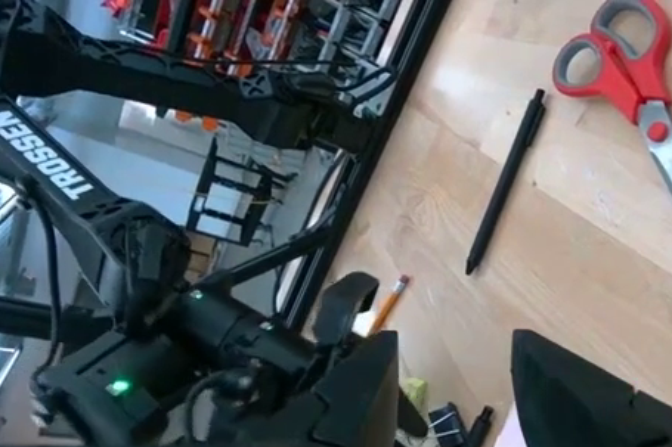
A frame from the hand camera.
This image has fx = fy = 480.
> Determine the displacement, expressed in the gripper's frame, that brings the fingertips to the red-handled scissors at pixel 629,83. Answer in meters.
Right 0.116 meters; up 0.060 meters; forward 0.195 meters.
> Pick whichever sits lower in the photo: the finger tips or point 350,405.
Point 350,405.
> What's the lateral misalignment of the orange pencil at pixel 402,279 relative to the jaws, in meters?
Left 0.016 meters.
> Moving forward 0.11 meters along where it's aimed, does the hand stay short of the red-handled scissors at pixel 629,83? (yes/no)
Yes.
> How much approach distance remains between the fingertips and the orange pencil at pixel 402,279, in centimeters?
About 33.5 centimeters.
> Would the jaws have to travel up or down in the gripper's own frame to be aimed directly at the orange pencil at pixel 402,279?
Down.
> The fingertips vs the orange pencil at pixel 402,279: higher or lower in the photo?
Lower.
